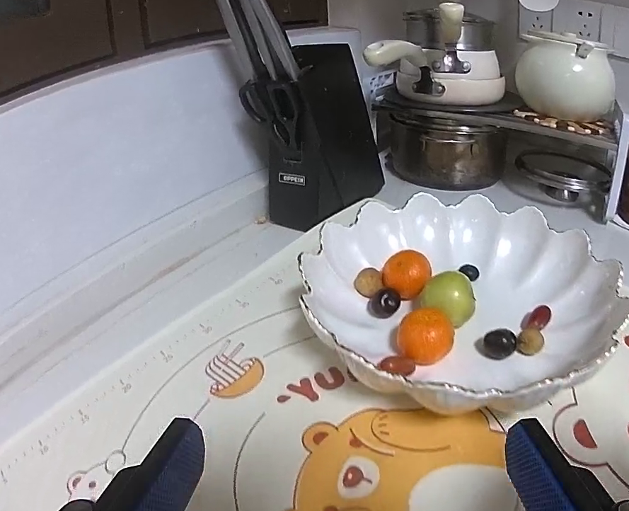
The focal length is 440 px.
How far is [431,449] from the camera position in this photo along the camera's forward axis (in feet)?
0.90

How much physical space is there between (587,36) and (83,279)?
0.82m

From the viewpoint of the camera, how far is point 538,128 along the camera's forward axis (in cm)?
52.8

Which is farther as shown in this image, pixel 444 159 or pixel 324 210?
pixel 444 159

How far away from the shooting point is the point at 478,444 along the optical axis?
10.63 inches

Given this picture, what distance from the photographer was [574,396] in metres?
0.29

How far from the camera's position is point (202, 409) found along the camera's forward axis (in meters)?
0.33

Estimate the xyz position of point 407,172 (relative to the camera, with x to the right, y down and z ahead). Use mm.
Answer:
(148, -136, 681)

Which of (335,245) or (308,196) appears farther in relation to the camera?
(308,196)

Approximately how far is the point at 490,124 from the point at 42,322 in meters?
0.62

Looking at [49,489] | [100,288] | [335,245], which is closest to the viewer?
[49,489]

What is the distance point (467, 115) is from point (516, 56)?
227 millimetres

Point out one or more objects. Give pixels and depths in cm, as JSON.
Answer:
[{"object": "cream pot", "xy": [565, 81], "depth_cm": 50.6}, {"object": "white scalloped bowl", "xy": [556, 262], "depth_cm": 39.2}, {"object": "black knife block", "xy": [323, 137], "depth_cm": 50.9}, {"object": "bear-print mat", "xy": [287, 441], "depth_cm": 29.3}, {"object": "green apple", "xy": [448, 299], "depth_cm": 34.8}]

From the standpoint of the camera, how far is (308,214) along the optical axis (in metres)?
0.56

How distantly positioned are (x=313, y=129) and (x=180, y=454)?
0.45 m

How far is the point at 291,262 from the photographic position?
0.50 metres

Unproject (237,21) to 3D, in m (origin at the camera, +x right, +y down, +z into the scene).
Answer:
(-0.090, -0.263, 0.434)

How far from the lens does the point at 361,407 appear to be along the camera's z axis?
0.31 meters
